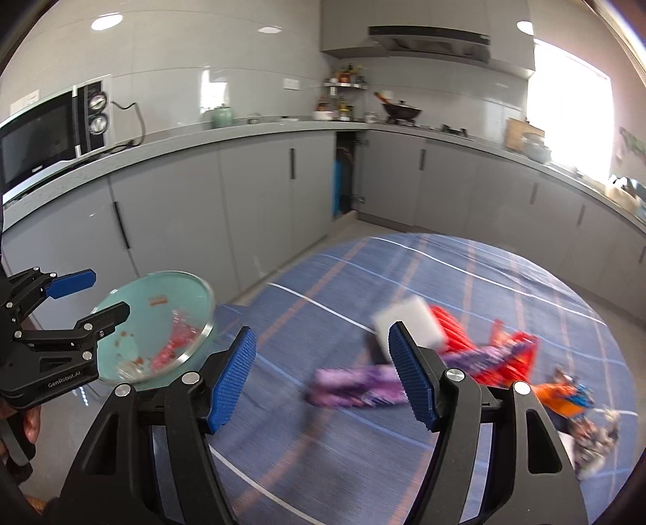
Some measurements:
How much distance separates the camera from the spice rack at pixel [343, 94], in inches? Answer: Around 76.8 inches.
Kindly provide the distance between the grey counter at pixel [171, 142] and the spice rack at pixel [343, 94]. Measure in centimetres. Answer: approx 198.3 centimetres
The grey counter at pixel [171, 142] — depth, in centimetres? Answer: Looks like 56.4 centimetres.
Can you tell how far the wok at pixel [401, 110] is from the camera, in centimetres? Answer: I'd estimate 150.9 centimetres.
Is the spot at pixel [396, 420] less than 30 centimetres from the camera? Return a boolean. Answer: true
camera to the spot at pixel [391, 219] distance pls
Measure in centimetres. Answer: 182.1 centimetres from the camera.
